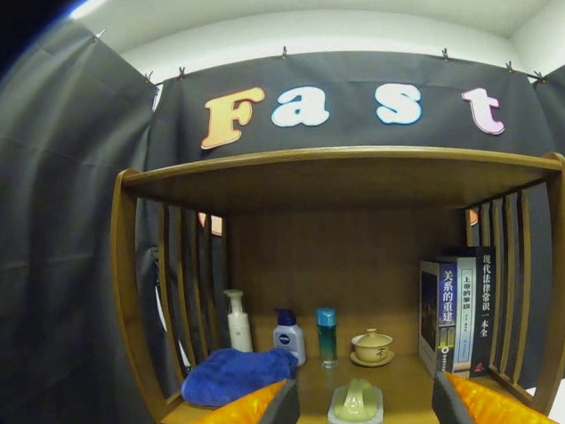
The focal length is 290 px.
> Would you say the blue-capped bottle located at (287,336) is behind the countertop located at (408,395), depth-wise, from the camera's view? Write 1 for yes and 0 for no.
1
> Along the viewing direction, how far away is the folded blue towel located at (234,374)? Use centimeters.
Maybe 39.5 centimeters.
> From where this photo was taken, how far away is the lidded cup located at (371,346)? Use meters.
0.477 meters or so.
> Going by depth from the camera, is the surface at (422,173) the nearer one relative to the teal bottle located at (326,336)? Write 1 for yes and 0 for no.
1
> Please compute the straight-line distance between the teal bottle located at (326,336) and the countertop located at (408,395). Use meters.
Roughly 0.213 meters in a straight line.
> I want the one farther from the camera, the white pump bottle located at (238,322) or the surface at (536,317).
That would be the surface at (536,317).
